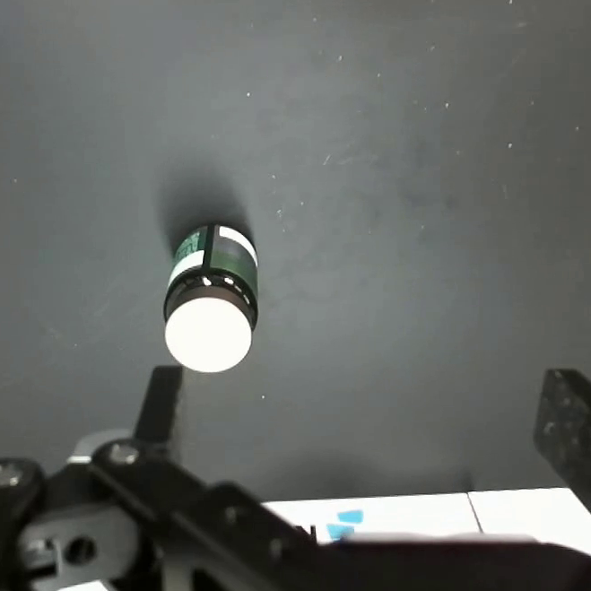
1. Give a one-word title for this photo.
Bottle
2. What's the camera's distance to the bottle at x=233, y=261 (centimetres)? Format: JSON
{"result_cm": 44.9}
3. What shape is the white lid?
Round, like a disc
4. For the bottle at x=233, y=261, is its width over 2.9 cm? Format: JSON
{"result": true}
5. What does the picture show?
A small dark bottle with a white-topped lid stands on a dark grey surface, with black gripper parts in the foreground.
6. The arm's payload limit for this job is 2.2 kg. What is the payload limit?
The payload limit is 2.2 kg.
